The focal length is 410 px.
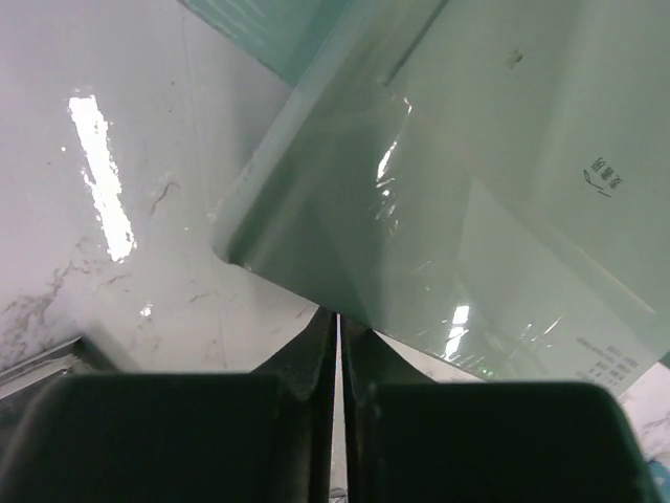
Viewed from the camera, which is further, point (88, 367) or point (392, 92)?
point (88, 367)

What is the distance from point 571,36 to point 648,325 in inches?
3.95

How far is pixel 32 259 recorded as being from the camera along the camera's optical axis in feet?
0.39

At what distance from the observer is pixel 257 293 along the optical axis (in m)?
0.14

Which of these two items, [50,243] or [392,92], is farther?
[50,243]

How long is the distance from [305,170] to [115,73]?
0.06m

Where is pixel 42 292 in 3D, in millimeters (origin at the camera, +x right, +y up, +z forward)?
(-92, -12, 124)

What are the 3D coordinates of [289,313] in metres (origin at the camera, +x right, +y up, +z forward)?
(-0.019, -0.022, 0.149)

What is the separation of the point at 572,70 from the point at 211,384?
0.10 m

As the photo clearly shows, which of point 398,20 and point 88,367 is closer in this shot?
point 398,20

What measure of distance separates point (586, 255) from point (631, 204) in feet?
0.06

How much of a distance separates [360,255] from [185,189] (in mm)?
56

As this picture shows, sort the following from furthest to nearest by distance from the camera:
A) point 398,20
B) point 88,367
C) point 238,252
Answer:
point 88,367, point 238,252, point 398,20

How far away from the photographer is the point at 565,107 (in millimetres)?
99

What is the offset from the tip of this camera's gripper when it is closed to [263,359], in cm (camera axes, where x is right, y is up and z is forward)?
(-2.8, -2.2, 0.5)

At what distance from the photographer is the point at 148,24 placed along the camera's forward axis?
102mm

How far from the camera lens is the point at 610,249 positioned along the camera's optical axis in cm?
12.0

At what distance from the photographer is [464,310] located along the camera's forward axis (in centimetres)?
12.2

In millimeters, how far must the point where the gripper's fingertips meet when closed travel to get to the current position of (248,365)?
41

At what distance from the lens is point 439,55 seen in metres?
0.09

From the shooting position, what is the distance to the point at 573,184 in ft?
0.35

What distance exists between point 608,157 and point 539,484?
4.09 inches

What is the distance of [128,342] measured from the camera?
13.8 centimetres

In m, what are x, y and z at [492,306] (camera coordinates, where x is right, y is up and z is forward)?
(0.046, -0.016, 0.123)

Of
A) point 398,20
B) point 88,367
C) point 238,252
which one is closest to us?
point 398,20

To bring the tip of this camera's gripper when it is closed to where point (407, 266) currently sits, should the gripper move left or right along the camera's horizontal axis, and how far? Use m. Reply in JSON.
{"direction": "right", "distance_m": 0.020}

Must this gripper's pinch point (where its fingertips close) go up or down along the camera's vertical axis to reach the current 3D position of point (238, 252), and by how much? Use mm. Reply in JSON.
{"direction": "up", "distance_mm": 19}
